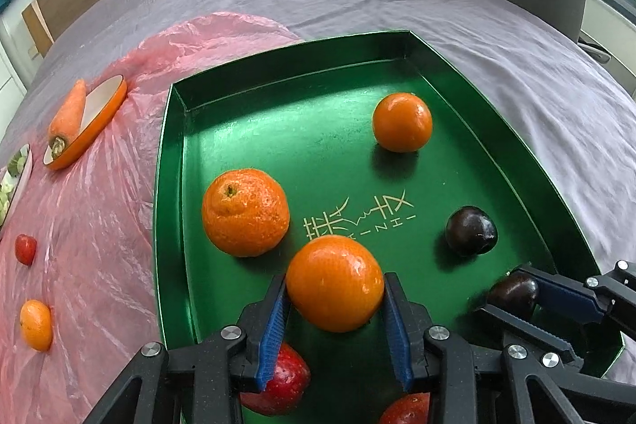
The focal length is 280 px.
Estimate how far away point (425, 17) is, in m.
0.284
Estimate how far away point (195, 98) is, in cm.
20.2
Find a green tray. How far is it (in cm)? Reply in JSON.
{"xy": [287, 55], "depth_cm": 20.2}
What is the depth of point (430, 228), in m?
0.146
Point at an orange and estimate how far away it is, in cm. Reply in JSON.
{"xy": [334, 283], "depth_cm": 9.9}
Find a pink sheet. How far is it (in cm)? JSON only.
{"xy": [108, 185], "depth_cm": 17.4}
